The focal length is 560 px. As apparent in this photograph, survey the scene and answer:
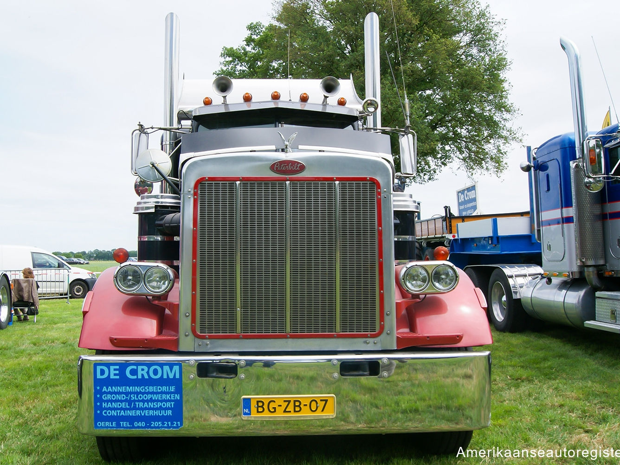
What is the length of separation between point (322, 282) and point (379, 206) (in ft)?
1.91

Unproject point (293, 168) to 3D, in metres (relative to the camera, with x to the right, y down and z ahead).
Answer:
(-0.10, -0.39, 3.38)

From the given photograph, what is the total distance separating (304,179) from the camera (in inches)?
133

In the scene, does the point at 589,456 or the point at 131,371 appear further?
the point at 589,456

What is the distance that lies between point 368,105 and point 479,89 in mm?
20164

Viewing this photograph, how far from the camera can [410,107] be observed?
2095cm

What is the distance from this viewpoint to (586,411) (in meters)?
4.76

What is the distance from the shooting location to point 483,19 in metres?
24.6

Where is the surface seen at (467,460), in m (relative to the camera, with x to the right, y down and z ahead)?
(1.03, 1.50, 3.68)

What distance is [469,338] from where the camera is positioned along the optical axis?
3425 millimetres

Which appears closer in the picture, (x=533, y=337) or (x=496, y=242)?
(x=533, y=337)

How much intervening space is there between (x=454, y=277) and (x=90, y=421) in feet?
7.61

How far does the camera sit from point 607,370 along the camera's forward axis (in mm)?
6151

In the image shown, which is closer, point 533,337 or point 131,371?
point 131,371

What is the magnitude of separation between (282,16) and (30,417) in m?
23.3

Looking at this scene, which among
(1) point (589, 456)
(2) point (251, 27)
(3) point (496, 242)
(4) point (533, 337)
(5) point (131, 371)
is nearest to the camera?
(5) point (131, 371)

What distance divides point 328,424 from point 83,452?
6.02ft

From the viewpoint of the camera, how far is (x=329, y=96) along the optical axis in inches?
207

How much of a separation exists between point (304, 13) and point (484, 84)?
8456 millimetres

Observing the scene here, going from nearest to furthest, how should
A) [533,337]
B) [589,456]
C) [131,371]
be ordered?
[131,371]
[589,456]
[533,337]

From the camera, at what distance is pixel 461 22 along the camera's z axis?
2431 centimetres

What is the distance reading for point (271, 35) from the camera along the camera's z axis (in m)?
27.5

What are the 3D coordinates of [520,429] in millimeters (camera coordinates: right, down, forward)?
(1609, 1504, 4296)
